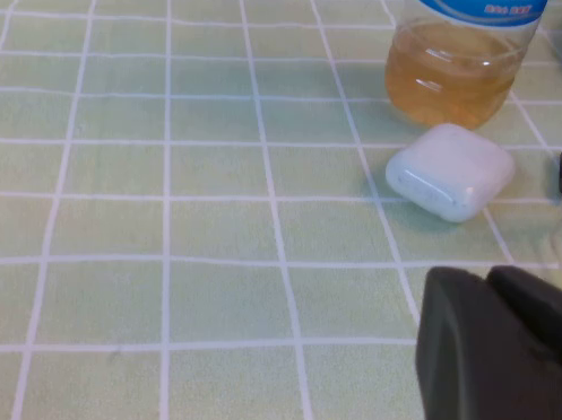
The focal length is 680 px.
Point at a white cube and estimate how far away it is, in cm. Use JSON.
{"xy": [451, 171], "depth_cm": 29.3}
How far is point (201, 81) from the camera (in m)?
0.369
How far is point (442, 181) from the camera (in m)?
0.289
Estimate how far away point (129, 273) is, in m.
0.267
